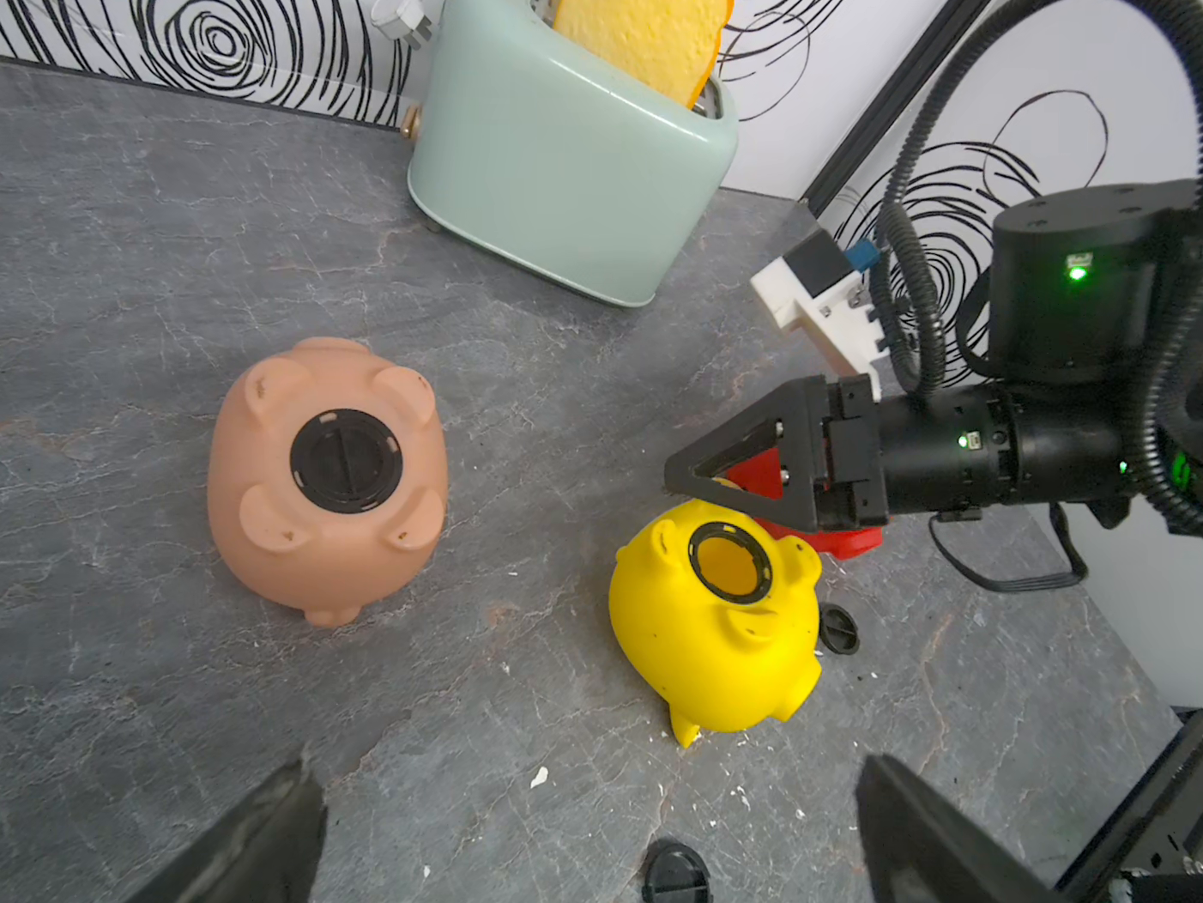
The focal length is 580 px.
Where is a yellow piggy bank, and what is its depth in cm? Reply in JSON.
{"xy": [716, 621], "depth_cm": 27.8}
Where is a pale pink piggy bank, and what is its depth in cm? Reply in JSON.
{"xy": [326, 476], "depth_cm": 23.8}
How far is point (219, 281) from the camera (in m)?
0.37
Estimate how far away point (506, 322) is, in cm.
45.9
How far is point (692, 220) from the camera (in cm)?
45.0
